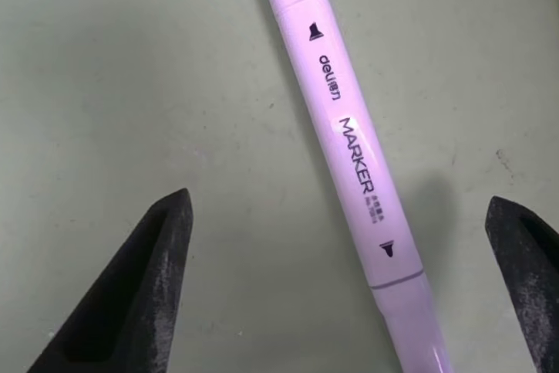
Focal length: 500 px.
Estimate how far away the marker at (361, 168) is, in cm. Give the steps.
True size ≈ 1.5 cm
Edge pixels: (332, 179), (386, 160)
Size in the image = √((386 − 332)² + (179 − 160)²) = 57 px
Depth = focal length × true size / size in the image = 500 × 1.5 / 57 = 13.2 cm
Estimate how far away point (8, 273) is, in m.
0.159
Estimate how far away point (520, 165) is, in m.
0.146
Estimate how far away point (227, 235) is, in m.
0.153
